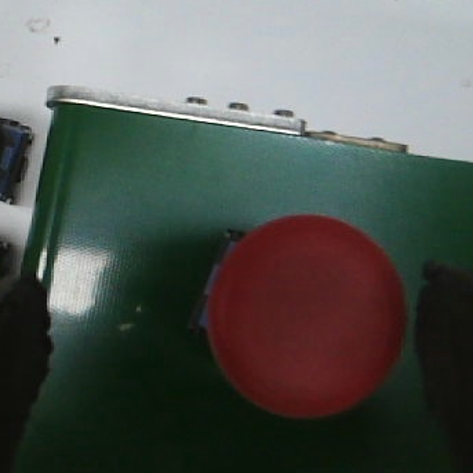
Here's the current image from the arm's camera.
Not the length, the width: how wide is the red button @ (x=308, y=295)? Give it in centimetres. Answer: approximately 3.7 cm
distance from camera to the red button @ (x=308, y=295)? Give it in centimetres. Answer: approximately 12.7 cm
